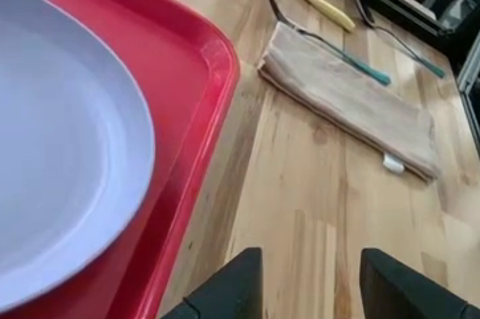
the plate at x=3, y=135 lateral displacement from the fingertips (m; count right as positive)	-0.177
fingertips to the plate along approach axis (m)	0.158
